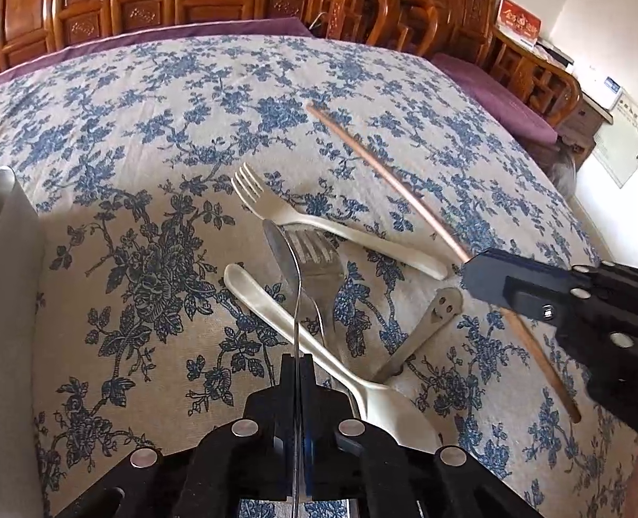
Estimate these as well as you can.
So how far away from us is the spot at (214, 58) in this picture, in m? Approximately 0.35 m.
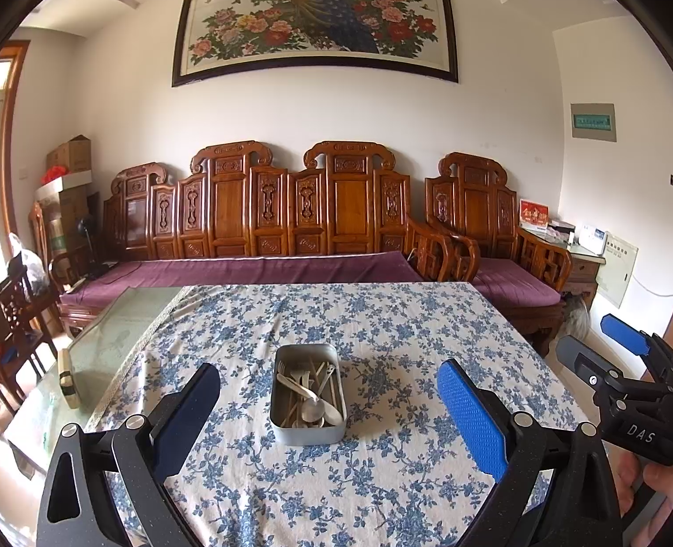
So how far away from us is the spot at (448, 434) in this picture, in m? Approximately 0.39 m.
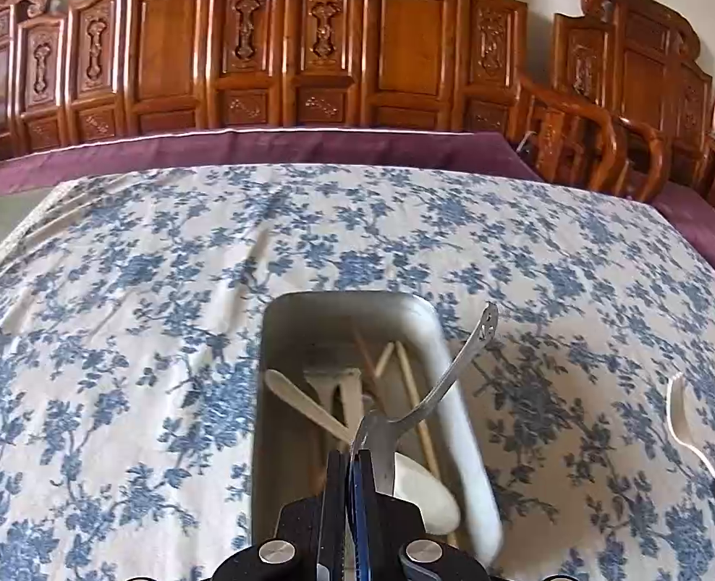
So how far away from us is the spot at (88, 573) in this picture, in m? Approximately 0.19 m.
